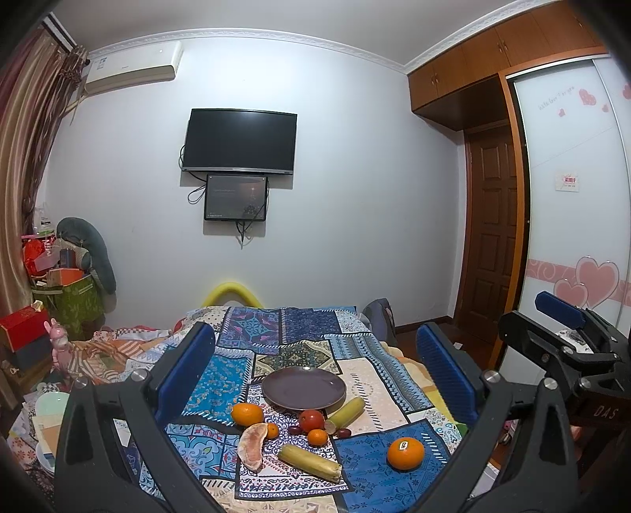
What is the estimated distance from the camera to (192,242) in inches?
55.67

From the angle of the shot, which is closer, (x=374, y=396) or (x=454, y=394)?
(x=454, y=394)

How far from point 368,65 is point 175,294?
2368 millimetres

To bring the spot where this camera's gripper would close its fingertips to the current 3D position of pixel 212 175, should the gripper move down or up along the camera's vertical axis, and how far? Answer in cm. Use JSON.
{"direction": "up", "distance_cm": 51.7}

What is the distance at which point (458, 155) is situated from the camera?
2.019m

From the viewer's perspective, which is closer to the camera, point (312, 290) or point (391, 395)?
point (391, 395)

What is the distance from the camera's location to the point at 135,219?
1.261 m

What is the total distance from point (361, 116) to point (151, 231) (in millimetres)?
1730

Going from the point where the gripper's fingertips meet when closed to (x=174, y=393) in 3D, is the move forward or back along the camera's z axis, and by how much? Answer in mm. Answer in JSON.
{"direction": "back", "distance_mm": 61}

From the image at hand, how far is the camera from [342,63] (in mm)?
1531

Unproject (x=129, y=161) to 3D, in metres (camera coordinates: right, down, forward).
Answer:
(-1.252, -0.621, 1.185)

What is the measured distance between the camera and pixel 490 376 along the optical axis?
0.213 feet

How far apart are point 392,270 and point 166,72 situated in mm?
2326

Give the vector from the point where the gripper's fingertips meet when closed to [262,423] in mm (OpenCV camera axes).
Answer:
(-99, 273, 226)

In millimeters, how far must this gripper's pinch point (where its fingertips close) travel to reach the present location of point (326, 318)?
773

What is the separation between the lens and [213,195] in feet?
4.427

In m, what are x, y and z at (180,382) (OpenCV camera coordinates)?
(-0.054, 0.051, 0.076)

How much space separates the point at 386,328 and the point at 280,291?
79.1 centimetres

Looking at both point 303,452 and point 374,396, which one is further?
point 374,396

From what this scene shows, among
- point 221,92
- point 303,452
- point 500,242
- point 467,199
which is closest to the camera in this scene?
point 303,452

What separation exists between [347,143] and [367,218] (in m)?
0.578

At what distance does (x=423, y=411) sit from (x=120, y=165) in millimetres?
1974

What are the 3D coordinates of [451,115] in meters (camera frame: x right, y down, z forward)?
(1.209, -1.241, 1.659)

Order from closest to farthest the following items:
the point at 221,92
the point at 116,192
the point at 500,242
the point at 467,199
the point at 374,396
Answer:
the point at 374,396, the point at 116,192, the point at 221,92, the point at 500,242, the point at 467,199

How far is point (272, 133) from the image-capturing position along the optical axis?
1410 mm

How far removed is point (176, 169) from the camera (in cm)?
131.3

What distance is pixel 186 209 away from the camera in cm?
137.4
